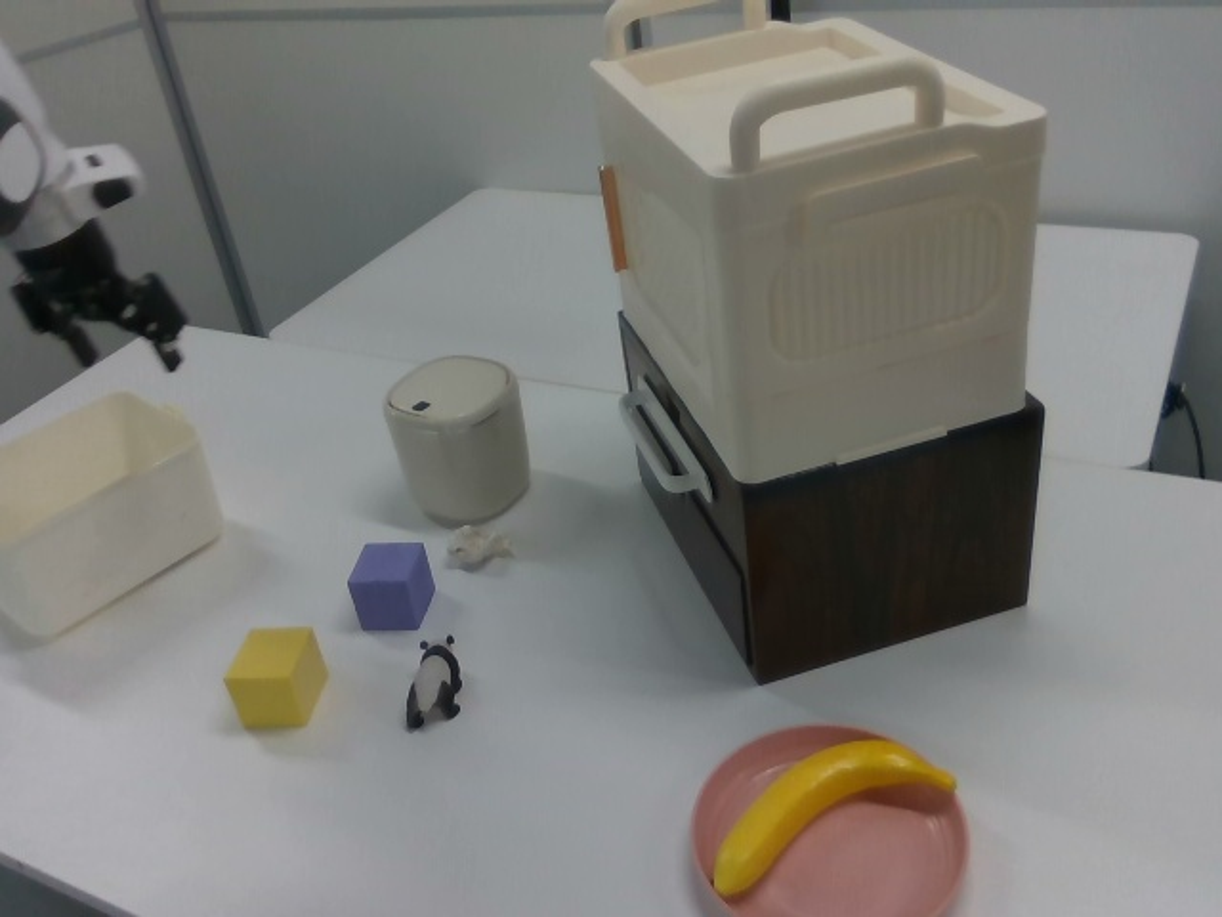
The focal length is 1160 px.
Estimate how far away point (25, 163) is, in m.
0.869
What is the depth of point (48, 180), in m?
0.939
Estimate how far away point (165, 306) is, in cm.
104.3
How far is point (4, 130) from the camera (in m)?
0.846
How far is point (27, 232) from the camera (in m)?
0.947
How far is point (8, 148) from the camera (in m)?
0.850
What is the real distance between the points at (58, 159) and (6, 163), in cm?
10.0
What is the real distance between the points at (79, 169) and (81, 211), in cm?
3.6
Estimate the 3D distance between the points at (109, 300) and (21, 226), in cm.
10.9
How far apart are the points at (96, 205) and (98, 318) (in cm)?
12.5
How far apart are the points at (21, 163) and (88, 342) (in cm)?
28.2
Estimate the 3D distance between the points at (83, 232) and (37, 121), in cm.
10.4
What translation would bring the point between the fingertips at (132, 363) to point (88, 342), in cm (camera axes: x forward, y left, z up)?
0.2, 4.3, 2.0
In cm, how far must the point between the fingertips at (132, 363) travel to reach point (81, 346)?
4.9
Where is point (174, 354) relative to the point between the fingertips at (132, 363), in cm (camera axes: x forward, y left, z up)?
-2.9, -5.1, 0.7
